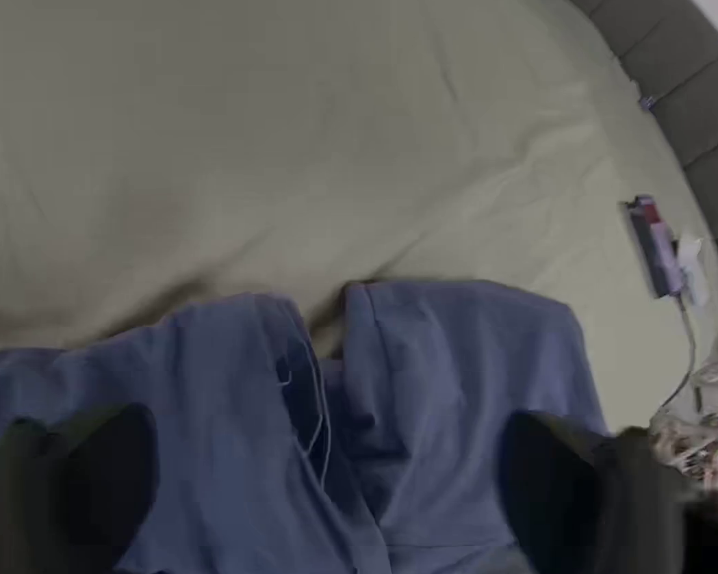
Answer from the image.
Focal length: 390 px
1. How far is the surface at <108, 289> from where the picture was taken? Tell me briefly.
It's 6.0 in away.
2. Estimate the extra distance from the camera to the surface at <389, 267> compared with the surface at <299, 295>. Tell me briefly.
Approximately 1.5 in.
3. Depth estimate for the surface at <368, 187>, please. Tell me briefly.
Approximately 9.8 in.
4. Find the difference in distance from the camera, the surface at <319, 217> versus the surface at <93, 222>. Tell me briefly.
Estimated 2.7 in.
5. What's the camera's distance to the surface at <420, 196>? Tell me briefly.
Close to 10.7 in.
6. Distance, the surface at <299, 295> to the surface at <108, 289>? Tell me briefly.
Just about 3.8 in.
